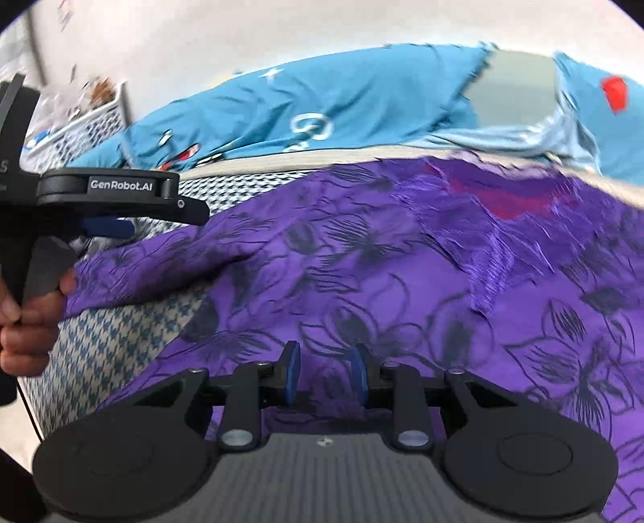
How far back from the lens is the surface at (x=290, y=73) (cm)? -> 41.2cm
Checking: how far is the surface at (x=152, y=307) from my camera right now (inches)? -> 11.5in
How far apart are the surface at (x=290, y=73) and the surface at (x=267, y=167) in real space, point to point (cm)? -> 17.1cm
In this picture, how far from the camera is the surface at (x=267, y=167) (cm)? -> 47.5cm
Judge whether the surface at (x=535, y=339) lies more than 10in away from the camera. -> Nope
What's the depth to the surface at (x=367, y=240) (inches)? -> 10.2in
